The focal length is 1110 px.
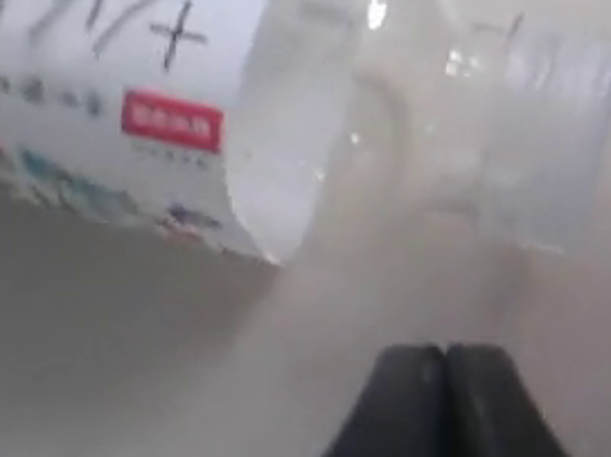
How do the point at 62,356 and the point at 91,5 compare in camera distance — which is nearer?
the point at 91,5

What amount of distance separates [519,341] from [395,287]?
0.03 metres

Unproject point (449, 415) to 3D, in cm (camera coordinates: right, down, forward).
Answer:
(1.3, 1.7, 10.1)

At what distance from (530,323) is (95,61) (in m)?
0.10

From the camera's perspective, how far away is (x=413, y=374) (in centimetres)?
10.8

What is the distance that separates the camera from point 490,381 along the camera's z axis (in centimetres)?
10.7

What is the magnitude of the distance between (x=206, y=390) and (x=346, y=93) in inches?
2.67

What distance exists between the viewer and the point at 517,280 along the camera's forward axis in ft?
0.74

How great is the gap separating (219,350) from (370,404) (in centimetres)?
13.5

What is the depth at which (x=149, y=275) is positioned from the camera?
0.24m

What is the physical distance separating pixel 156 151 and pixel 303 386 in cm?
6.7

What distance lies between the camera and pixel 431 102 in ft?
0.78

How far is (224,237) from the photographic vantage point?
0.20 m

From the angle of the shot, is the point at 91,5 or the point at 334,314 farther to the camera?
the point at 334,314

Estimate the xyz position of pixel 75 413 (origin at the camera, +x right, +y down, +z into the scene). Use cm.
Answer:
(-4.6, 3.7, 23.8)

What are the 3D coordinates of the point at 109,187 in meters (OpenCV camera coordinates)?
(-0.033, -0.007, 0.195)

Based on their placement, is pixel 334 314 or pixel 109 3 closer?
pixel 109 3

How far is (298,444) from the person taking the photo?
0.23 meters

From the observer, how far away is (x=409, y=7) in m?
0.25

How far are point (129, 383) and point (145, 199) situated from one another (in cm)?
5.7

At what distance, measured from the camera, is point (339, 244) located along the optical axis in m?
0.24
